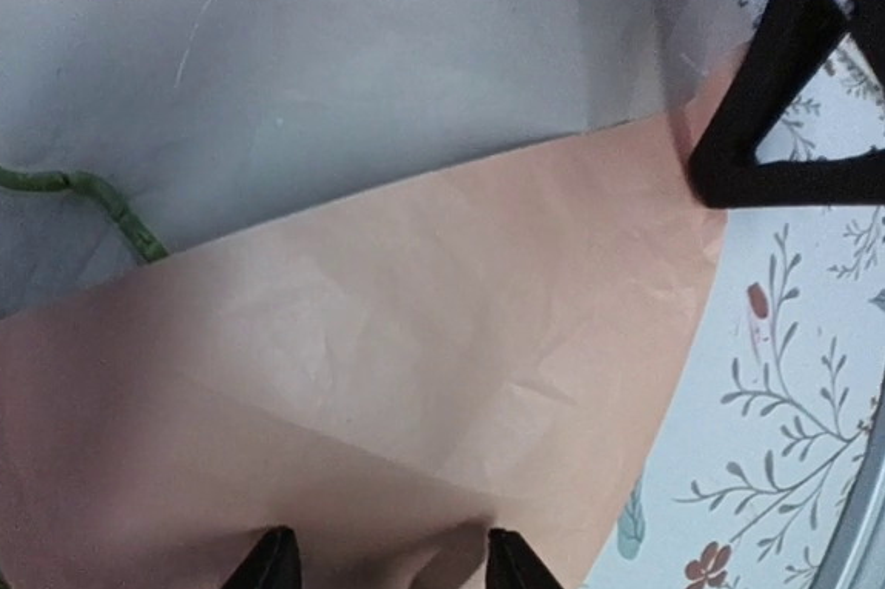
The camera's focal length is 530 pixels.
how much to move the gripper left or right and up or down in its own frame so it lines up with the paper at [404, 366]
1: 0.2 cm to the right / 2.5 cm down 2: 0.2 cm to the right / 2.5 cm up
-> 2
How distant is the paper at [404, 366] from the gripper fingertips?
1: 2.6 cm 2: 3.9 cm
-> 2
